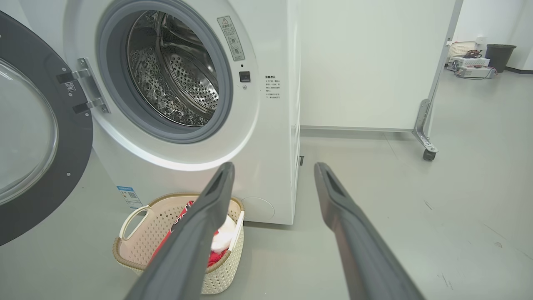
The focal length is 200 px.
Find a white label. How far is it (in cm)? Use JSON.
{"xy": [126, 191], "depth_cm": 67.5}
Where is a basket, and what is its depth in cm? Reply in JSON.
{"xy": [134, 248], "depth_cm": 50.5}
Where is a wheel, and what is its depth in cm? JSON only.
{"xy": [428, 155], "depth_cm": 88.7}
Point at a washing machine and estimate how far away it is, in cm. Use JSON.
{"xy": [156, 80], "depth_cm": 78.9}
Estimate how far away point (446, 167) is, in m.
0.84
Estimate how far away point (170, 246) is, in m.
0.06
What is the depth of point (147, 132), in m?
0.55
